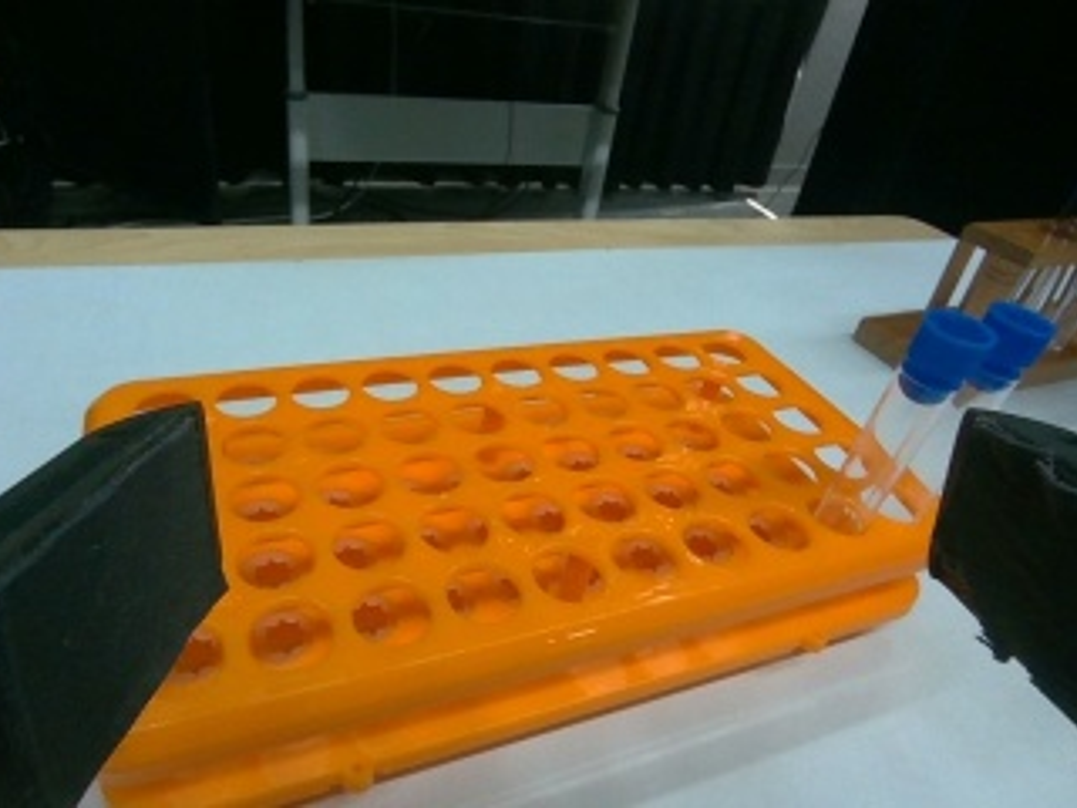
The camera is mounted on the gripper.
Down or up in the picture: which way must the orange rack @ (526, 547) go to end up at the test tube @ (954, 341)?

up

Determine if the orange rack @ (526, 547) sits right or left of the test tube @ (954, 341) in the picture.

left

